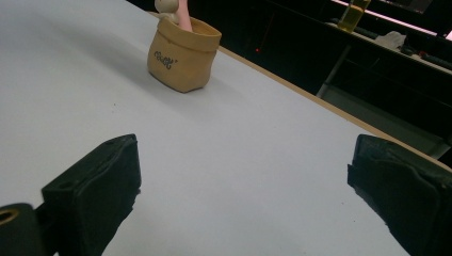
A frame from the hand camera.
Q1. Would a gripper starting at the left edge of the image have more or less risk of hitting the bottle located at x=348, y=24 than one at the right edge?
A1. less

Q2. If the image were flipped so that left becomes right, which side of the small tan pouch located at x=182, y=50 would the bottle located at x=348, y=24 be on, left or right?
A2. left

